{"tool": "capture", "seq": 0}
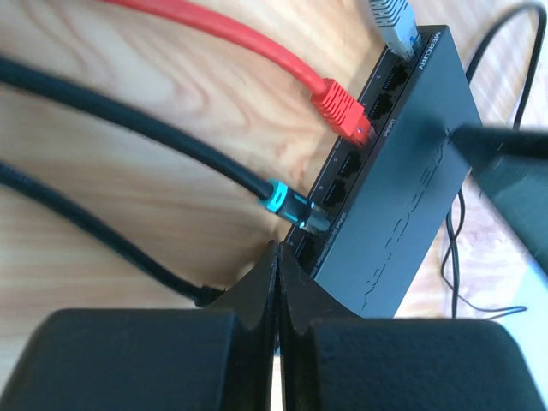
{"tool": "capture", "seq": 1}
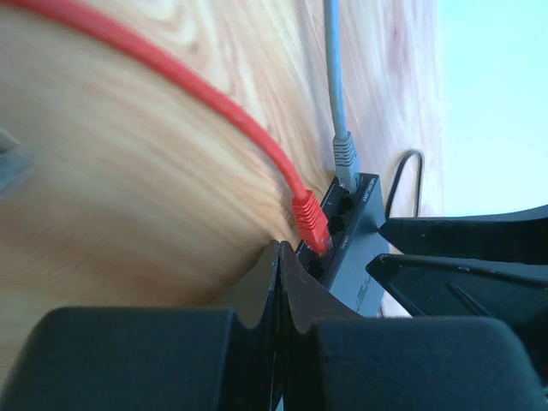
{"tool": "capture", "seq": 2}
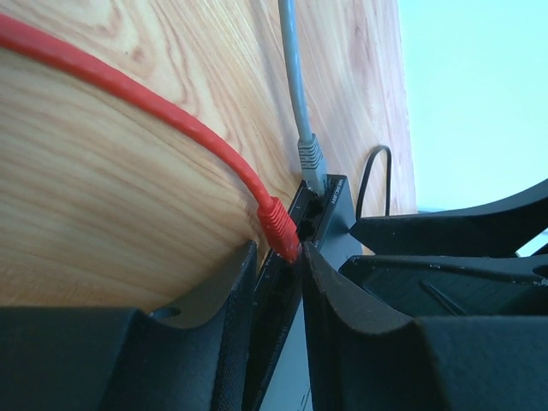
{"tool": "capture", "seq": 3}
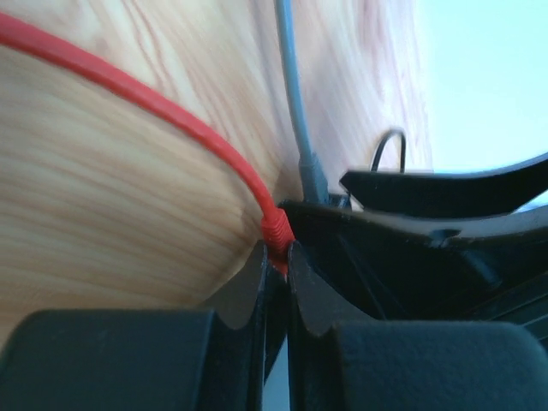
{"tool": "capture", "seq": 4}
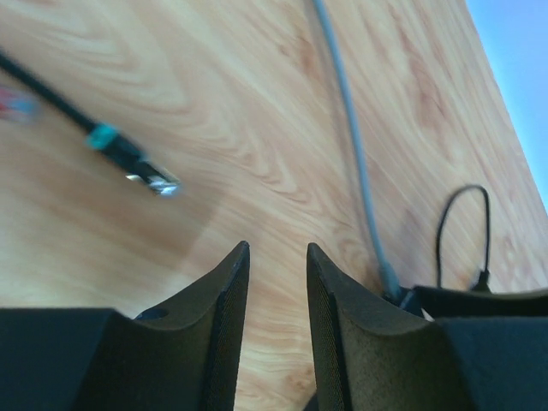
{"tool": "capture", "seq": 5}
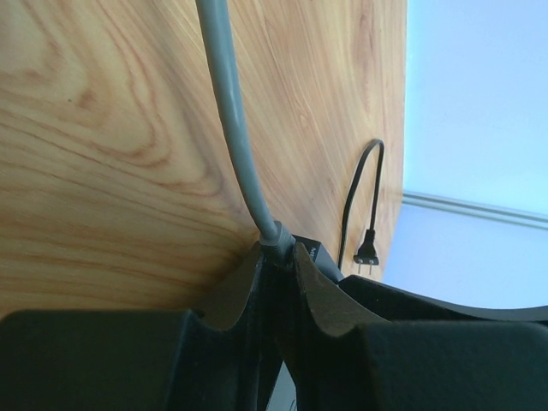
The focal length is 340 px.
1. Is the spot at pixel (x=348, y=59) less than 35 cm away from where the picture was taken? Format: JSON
{"estimate": true}
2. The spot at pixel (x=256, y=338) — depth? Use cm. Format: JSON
{"estimate_cm": 9.4}
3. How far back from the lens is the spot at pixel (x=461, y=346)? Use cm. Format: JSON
{"estimate_cm": 3.2}
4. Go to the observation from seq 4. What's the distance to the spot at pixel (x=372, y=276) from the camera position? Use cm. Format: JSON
{"estimate_cm": 28.2}
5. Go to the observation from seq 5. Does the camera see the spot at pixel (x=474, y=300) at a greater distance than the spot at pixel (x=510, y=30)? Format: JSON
{"estimate": true}
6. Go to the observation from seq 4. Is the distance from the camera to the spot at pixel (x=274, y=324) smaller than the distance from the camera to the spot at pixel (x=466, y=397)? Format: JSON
{"estimate": false}
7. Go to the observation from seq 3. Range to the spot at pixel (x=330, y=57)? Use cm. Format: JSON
{"estimate_cm": 20.0}
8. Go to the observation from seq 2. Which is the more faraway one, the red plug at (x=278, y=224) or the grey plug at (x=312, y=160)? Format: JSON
{"estimate": "grey plug"}
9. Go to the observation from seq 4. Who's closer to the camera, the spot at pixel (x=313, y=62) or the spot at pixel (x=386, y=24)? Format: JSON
{"estimate": "spot at pixel (x=313, y=62)"}
